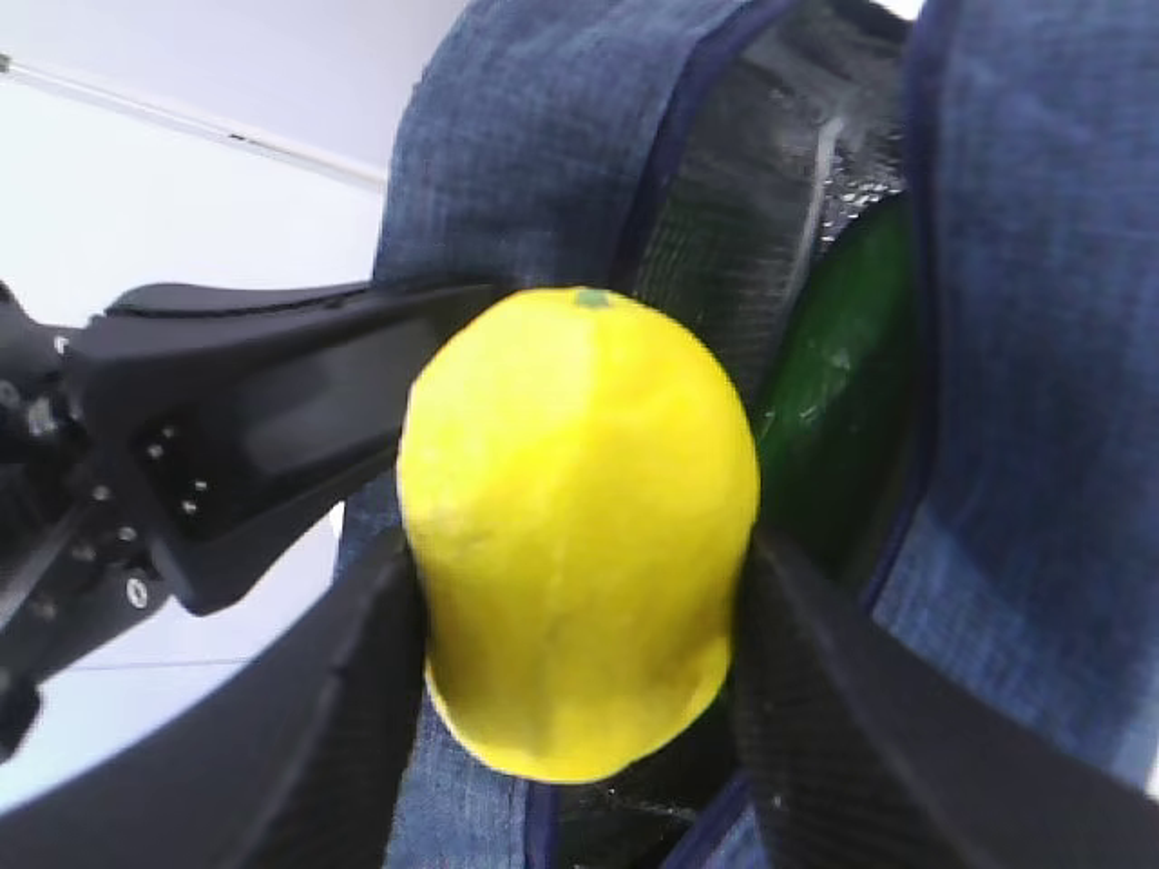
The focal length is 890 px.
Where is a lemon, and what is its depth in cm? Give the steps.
Pixel: (582, 478)
Edges: (416, 557), (756, 506)
Span in the image = √((756 - 416)² + (557 - 506)²) = 344 px
Actual span ≈ 4.3 cm
Distance = focal length · actual span / span in the image = 890 · 4.3 / 344 = 11.1 cm
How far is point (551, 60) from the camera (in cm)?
15.5
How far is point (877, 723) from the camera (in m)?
0.074
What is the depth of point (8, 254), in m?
1.085
